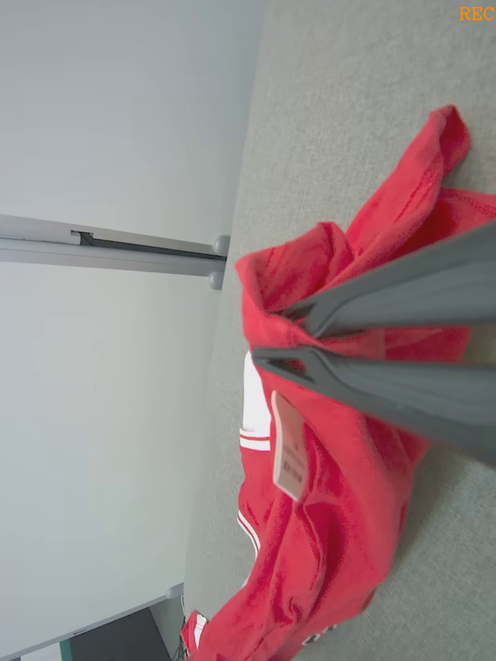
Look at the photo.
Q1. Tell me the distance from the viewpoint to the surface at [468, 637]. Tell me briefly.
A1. About 17.1 centimeters.

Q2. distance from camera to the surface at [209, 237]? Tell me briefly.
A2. Looks like 66.2 centimeters.

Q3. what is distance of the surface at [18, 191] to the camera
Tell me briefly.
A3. I'd estimate 48.3 centimeters.

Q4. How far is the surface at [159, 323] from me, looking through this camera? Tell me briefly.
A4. Approximately 66.7 centimeters.

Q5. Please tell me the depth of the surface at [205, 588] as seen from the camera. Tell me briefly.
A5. Close to 46.3 centimeters.

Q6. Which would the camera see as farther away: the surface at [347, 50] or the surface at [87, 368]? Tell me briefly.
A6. The surface at [87, 368], it's more distant.

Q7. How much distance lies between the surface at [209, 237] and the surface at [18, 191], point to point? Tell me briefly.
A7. Roughly 31.4 centimeters in a straight line.

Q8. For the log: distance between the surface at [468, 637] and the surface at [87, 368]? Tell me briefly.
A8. Estimated: 62.6 centimeters.

